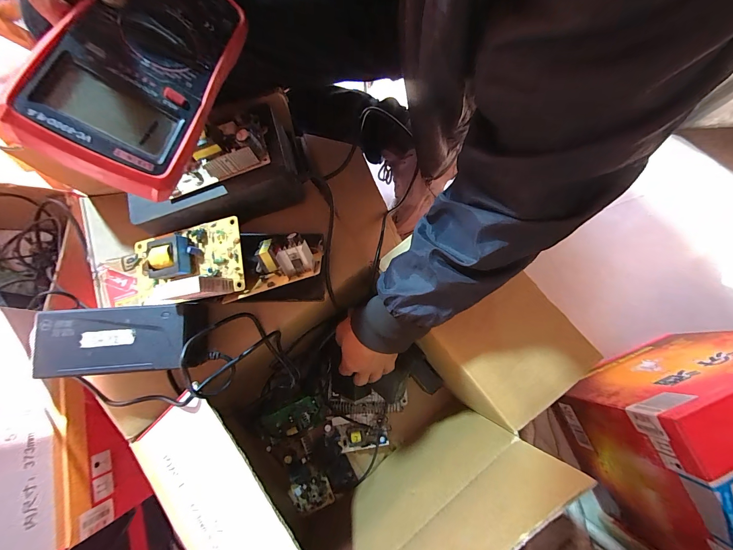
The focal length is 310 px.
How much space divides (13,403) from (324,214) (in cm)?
40.4

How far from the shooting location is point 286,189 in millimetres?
374

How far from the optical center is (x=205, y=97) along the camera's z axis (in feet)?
0.767

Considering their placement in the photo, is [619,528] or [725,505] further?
[619,528]

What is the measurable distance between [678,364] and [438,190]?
0.519 metres

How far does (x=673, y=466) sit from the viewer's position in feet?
1.319

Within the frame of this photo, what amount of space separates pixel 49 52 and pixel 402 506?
1.815 ft

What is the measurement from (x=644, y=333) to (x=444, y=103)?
70.9 cm

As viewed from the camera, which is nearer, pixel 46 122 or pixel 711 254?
pixel 46 122

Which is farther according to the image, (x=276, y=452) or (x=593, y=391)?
(x=276, y=452)

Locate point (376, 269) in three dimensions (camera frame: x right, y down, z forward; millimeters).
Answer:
(14, -7, 427)

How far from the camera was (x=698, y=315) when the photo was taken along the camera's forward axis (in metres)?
0.679

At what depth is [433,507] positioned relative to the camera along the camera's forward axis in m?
0.369

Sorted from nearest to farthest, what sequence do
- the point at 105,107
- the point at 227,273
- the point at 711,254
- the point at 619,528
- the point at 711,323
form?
the point at 105,107, the point at 227,273, the point at 619,528, the point at 711,323, the point at 711,254

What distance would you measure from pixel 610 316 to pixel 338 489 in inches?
25.93

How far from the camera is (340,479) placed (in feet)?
1.952

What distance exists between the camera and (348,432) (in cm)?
61.4

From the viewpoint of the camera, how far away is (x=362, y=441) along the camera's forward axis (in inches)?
23.85

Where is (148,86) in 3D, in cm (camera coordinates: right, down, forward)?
(-15.0, -12.9, 21.1)

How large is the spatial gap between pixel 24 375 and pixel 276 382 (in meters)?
0.352

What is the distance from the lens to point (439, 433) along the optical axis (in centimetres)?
53.4

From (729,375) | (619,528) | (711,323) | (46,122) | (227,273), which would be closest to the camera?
(46,122)

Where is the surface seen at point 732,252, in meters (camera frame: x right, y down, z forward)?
(0.913, -0.056, 0.768)
